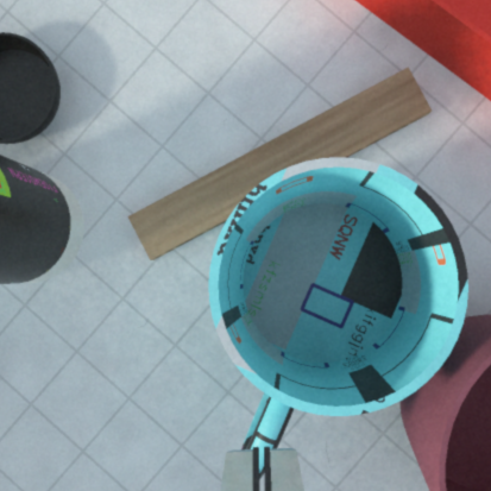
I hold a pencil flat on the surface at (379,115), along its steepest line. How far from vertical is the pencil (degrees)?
90
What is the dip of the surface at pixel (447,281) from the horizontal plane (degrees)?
90
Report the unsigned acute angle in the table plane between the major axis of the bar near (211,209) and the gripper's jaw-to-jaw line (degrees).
26
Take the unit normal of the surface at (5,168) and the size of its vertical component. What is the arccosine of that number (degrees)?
89
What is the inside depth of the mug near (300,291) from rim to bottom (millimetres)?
79
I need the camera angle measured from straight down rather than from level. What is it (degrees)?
6
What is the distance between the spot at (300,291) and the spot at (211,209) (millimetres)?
58
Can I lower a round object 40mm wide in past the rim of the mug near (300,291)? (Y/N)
Y
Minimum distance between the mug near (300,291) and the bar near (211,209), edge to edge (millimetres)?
7
